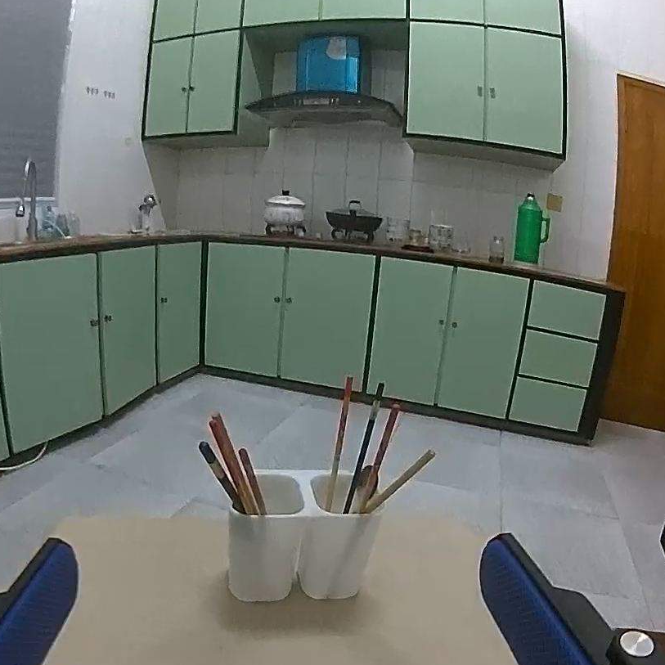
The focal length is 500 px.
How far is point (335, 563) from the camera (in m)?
0.47
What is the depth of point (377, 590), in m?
0.51
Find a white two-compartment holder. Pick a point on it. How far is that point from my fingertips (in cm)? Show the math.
Where the fingertips would meet: pixel (276, 525), depth ≈ 13.1 cm
White two-compartment holder: pixel (312, 541), depth ≈ 46.2 cm
Ahead = object depth - fingertip depth = 46.2 - 13.1 = 33.1 cm
Right of the fingertips ≈ 3.3 cm
Down from the fingertips ≈ 10.4 cm
Straight-line distance = √(ahead² + right² + down²) = √(33.1² + 3.3² + 10.4²) = 34.9 cm
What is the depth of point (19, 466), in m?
1.66
